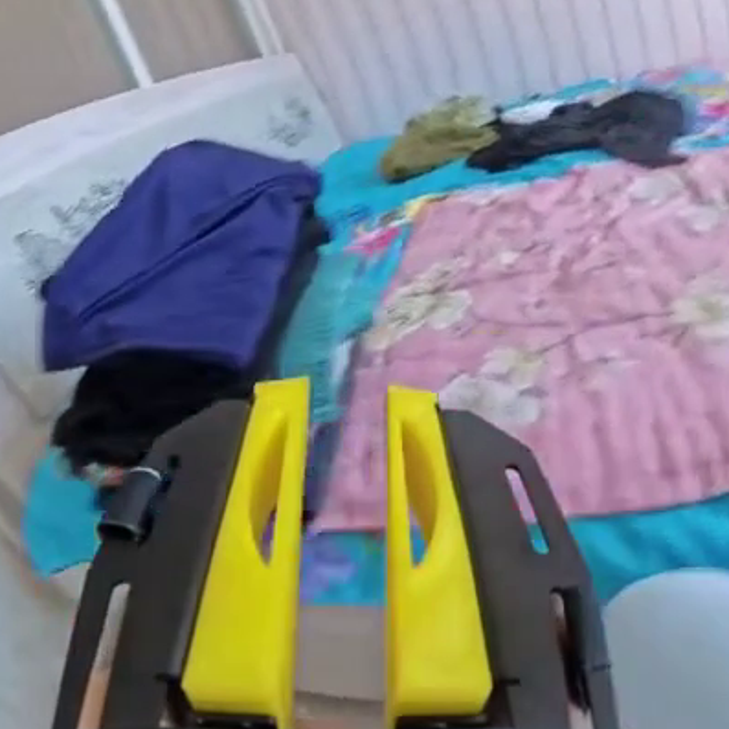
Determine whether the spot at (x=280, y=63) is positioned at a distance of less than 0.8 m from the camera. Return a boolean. False
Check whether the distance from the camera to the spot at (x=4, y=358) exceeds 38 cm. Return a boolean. True
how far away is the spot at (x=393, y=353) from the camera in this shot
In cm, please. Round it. 68 cm
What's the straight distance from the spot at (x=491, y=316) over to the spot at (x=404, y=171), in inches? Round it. 38 in
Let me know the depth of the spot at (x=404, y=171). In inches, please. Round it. 59 in
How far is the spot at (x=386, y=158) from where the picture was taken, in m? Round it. 1.55 m
